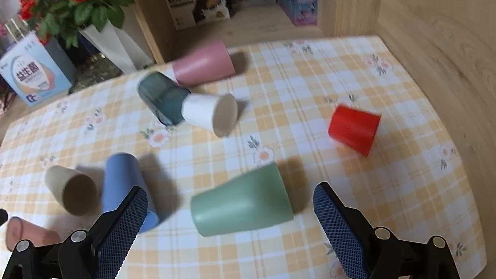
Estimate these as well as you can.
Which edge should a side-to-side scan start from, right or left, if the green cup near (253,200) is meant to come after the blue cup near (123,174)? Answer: left
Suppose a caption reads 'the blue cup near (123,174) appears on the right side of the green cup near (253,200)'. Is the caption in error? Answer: yes
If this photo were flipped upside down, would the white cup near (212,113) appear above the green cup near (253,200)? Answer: no
